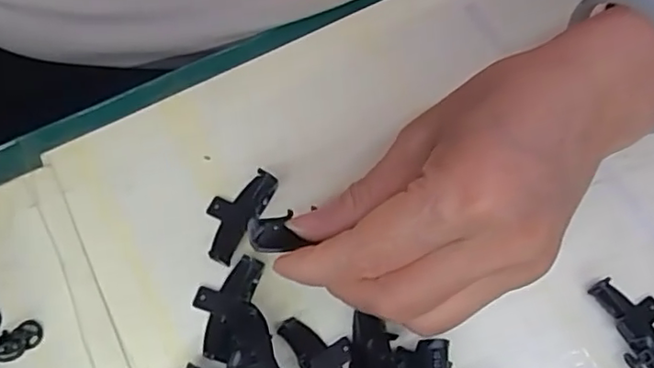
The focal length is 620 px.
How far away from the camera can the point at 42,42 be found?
0.995 feet

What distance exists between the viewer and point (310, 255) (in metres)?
0.212

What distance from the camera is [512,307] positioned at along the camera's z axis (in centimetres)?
25.5

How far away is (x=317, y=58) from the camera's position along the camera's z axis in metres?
0.291

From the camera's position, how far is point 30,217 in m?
0.264

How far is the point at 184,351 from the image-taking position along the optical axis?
24.5 cm

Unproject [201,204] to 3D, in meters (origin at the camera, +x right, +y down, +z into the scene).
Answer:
(-0.054, 0.009, 0.267)

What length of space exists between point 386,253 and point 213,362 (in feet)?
0.303

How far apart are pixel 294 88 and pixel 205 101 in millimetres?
41

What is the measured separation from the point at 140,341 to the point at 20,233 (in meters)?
0.070

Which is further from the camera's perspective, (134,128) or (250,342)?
(134,128)

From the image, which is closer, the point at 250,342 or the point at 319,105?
the point at 250,342

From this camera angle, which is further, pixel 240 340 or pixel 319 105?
pixel 319 105

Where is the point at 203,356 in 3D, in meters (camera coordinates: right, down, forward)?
(-0.048, 0.067, 0.243)

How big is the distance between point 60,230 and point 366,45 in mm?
160

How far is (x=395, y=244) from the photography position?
189 millimetres

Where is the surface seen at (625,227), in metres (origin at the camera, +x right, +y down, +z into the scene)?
(0.128, 0.019, 0.263)

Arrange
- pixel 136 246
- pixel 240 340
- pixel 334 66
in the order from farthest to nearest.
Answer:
pixel 334 66 → pixel 136 246 → pixel 240 340

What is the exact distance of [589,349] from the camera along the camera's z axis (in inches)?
9.65

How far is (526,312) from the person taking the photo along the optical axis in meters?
0.252

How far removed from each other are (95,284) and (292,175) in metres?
0.092

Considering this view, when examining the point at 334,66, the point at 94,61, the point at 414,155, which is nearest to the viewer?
the point at 414,155

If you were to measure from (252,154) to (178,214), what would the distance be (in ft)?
0.133
